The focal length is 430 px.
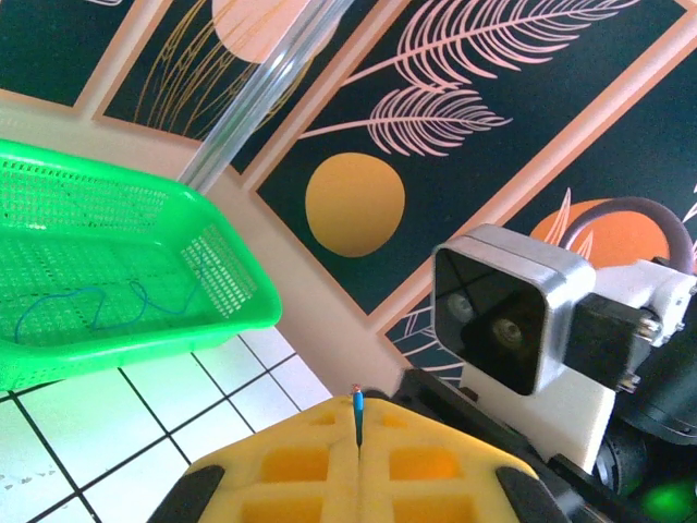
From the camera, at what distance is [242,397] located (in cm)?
55.4

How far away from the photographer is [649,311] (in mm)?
122

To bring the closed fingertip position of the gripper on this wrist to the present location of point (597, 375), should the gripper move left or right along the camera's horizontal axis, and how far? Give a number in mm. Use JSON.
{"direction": "right", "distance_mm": 69}

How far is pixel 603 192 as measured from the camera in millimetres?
601

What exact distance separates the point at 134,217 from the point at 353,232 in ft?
1.110

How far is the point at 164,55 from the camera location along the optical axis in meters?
0.579

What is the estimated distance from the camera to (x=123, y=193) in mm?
560

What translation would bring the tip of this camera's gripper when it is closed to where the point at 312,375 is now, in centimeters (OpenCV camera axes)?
(-5.7, 14.6, 60.2)

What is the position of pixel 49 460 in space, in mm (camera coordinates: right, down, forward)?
(-242, 160, 348)

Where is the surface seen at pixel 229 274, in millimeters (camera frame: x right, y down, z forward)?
(-169, 15, 622)

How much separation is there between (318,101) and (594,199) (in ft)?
1.506

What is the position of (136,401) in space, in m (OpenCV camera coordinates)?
(-0.217, 0.142, 0.442)

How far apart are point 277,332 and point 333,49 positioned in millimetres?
481

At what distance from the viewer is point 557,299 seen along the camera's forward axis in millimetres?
112

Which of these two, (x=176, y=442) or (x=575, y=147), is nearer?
(x=176, y=442)

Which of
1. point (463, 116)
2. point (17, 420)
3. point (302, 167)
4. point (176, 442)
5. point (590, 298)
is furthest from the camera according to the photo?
point (302, 167)

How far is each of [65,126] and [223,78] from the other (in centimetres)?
24.6

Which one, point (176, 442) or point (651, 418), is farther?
point (176, 442)

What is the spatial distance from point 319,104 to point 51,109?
39.0 cm

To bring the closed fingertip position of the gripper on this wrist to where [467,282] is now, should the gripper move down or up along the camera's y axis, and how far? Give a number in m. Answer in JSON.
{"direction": "up", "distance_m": 0.029}

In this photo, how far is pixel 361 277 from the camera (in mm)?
741

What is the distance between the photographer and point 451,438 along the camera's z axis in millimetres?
73

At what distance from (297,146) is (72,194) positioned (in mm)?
369

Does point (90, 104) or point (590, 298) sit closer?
point (590, 298)

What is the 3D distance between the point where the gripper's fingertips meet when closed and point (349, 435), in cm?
2.0

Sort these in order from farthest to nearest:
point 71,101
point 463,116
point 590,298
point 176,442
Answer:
1. point 463,116
2. point 71,101
3. point 176,442
4. point 590,298

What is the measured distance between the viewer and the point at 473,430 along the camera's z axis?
14.5 centimetres
